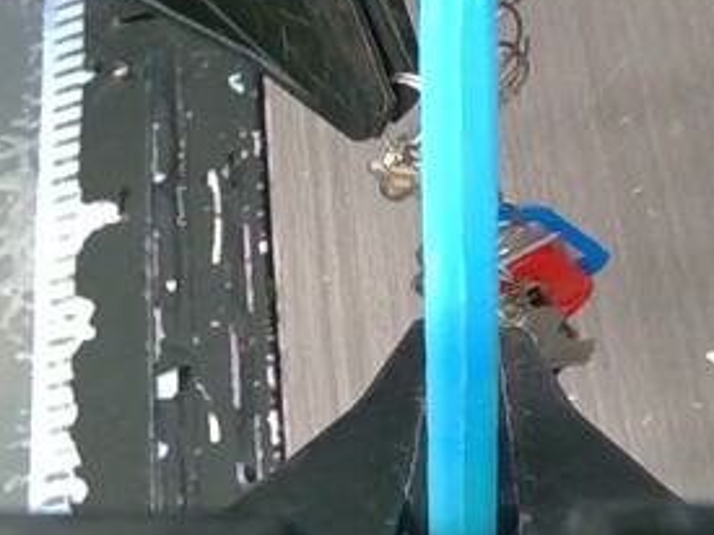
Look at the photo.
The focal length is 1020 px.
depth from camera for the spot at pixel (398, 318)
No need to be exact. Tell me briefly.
Depth: 0.46 meters.
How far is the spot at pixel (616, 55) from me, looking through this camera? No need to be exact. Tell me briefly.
Close to 0.46 meters.
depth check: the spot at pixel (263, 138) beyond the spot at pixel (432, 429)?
yep
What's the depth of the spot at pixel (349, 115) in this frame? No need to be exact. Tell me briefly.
About 0.19 meters.
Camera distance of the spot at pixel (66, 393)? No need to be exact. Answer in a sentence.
I'd say 0.51 meters.
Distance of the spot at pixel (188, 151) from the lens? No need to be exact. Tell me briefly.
0.53 meters from the camera.
